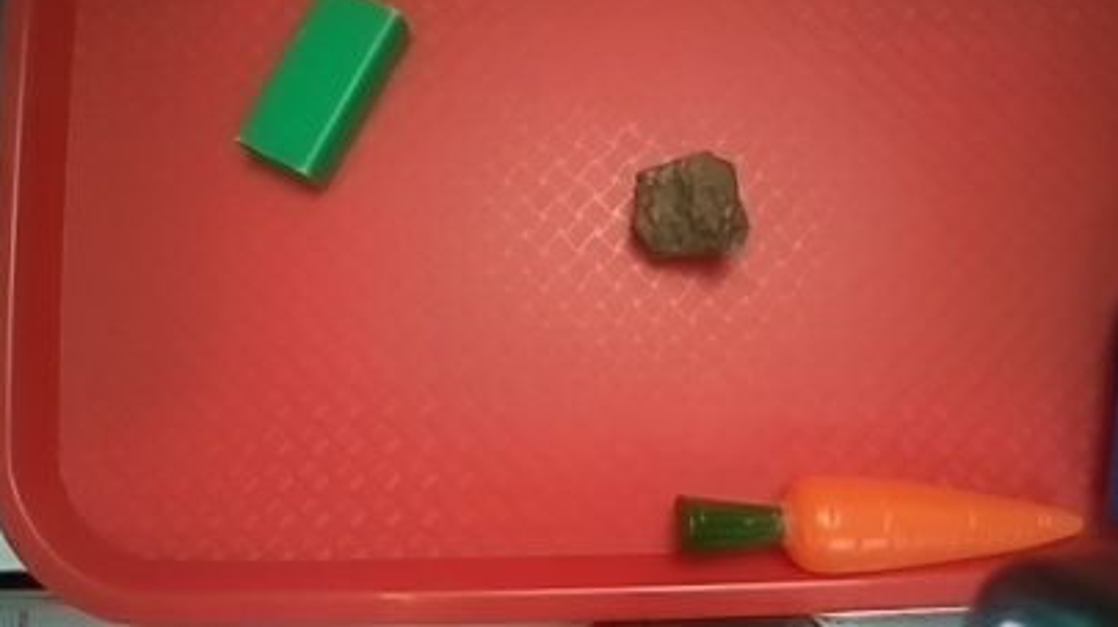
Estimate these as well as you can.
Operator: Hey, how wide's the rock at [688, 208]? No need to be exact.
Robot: I'd say 3 centimetres.
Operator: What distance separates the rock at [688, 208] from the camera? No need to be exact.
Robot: Its depth is about 29 centimetres.
